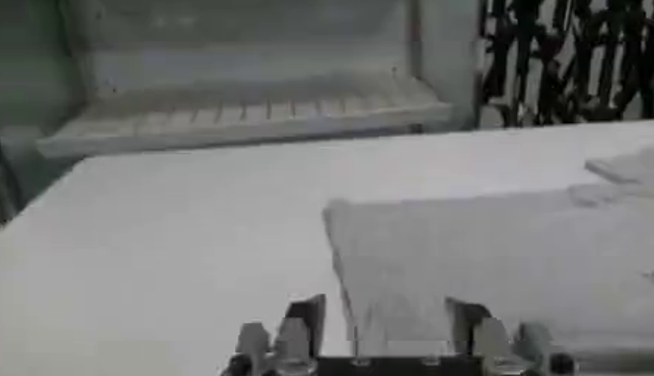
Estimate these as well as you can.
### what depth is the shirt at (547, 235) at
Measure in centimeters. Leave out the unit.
47.5

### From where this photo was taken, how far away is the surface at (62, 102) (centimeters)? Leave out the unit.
125.8

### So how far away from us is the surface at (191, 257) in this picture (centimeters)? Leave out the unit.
49.3

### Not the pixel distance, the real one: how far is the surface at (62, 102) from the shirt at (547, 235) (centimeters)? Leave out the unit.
121.1

